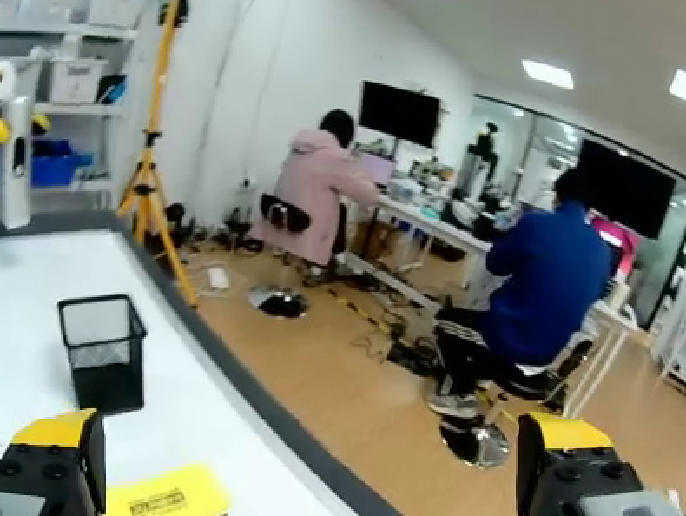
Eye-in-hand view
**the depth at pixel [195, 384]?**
Around 36.8 cm

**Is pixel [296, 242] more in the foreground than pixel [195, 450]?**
Nope

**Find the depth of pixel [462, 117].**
Around 536.8 cm

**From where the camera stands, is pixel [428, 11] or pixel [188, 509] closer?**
Pixel [188, 509]

